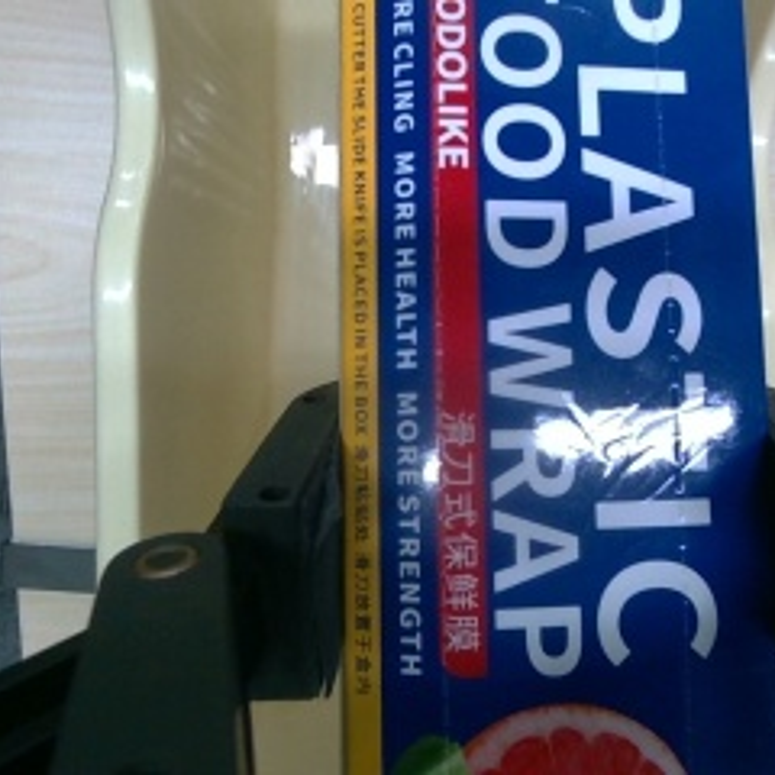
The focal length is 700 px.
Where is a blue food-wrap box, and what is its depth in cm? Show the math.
Position in the image: (560, 637)
Opposite edges: (343, 389), (763, 385)
Size in pixels = sqrt((763 - 343)^2 + (389 - 385)^2) = 420 px
Real size: about 5.7 cm
Distance from the camera = focal length * real size / size in pixels = 700 * 5.7 / 420 = 9.5 cm
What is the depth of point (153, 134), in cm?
16.8
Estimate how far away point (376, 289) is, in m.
0.09
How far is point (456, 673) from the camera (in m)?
0.09
